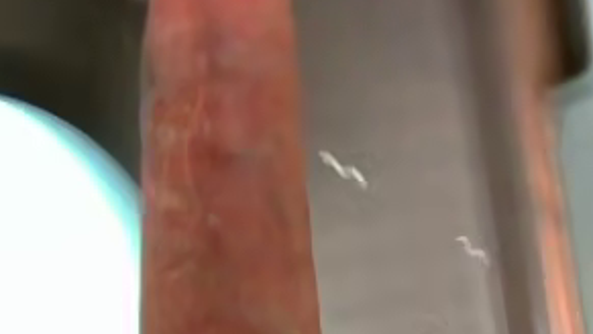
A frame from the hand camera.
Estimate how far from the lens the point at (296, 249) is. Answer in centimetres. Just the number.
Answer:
8.6
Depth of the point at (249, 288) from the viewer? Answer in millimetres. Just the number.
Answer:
80
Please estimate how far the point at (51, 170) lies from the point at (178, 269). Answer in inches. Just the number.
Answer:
5.7
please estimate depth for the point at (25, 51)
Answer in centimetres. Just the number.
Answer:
21.8
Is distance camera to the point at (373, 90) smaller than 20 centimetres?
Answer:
No
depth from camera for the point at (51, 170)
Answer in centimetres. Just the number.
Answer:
21.1
